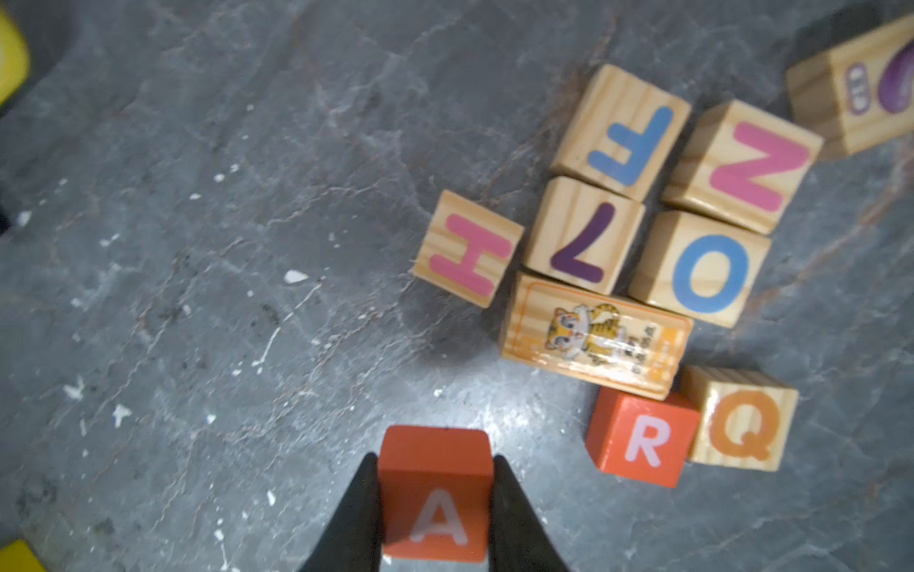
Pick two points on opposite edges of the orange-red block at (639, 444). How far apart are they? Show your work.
Actual size ≈ 2.9 cm
Opposite edges: (631, 478), (650, 399)
Apparent size = √((650 - 631)² + (478 - 399)²) = 81 px
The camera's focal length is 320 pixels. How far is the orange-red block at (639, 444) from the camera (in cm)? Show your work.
Distance from the camera = focal length · actual size / apparent size = 320 · 2.9 / 81 = 11.5 cm
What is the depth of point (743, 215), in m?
0.10
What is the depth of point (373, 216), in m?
0.13
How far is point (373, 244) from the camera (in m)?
0.13
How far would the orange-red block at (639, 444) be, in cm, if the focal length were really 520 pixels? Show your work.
Distance from the camera = focal length · actual size / apparent size = 520 · 2.9 / 81 = 18.6 cm
